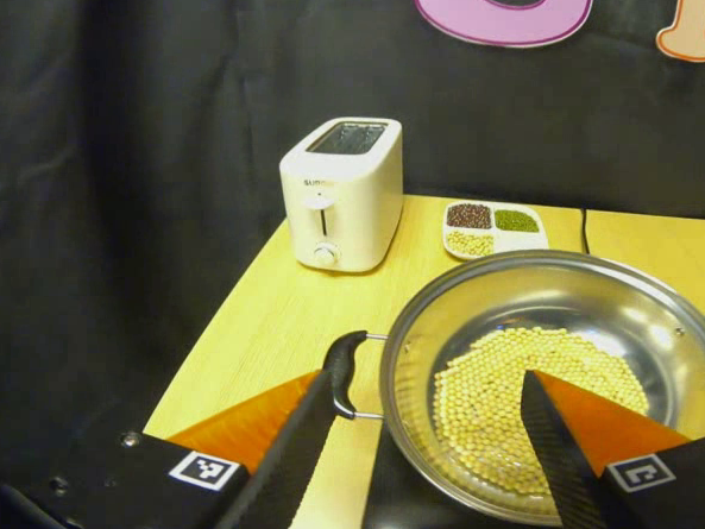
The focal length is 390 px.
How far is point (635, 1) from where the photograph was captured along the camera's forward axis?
11.88 inches

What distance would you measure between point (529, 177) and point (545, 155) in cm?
5.4

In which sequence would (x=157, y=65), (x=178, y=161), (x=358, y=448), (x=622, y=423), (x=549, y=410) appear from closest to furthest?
(x=622, y=423), (x=549, y=410), (x=358, y=448), (x=157, y=65), (x=178, y=161)

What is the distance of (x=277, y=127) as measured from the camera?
0.662 m

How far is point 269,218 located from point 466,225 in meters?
0.447

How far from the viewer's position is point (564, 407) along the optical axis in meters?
0.105

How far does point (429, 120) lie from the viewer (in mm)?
567

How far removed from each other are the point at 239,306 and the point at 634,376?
440 mm

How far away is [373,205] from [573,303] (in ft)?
0.852

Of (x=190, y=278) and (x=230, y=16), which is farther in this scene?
(x=190, y=278)

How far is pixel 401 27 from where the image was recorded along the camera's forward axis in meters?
0.471

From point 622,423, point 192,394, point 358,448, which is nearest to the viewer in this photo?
point 622,423

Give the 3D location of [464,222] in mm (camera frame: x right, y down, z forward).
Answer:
(168, -70, 553)

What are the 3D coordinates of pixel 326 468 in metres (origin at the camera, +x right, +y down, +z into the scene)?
(-0.032, 0.200, 0.285)

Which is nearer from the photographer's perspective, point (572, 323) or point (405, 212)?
point (572, 323)

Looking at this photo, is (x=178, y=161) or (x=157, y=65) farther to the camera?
(x=178, y=161)

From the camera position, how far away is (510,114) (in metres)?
0.514

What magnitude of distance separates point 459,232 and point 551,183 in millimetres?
211

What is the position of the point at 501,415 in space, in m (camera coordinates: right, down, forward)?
(0.105, 0.134, 0.252)

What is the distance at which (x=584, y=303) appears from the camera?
0.301m

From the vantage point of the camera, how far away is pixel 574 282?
0.299 metres

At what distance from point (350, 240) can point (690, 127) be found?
59.1 centimetres

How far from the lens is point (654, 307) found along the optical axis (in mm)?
258
